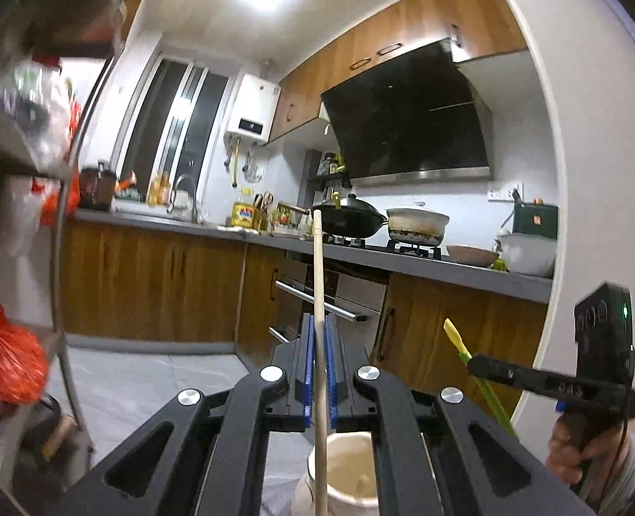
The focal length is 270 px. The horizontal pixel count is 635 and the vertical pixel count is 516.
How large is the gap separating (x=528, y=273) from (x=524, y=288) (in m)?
0.14

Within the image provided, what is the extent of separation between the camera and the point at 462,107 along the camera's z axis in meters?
0.83

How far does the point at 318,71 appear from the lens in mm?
1463

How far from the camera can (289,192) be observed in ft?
6.59

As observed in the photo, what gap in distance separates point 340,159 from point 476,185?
912 millimetres

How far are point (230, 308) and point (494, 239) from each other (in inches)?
57.41

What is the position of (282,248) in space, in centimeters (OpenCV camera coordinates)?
(-15.7, -4.1, 118.2)

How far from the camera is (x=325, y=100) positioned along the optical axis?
1.37 metres

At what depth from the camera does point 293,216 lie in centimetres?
191.2

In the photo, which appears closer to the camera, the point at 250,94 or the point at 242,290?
the point at 242,290

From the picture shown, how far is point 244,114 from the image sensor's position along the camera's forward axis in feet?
5.80

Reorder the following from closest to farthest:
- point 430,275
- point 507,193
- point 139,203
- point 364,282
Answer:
point 430,275 → point 364,282 → point 507,193 → point 139,203

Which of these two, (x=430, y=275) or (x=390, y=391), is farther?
(x=430, y=275)

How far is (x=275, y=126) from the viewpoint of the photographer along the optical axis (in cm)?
187.3

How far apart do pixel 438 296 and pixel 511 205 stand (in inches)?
26.40

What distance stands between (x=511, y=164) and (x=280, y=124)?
1576 millimetres

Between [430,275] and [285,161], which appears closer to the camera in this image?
[430,275]

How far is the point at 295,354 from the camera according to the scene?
9.3cm

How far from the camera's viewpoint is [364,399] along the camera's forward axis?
7.2 cm

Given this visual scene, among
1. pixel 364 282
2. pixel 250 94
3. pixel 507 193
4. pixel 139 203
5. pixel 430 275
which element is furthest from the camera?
pixel 250 94

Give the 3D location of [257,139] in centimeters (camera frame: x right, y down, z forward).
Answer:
(-46.7, -92.5, 188.5)

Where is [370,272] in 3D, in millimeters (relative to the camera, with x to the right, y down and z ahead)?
(154, 42, 752)

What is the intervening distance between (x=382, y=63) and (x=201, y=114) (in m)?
1.58
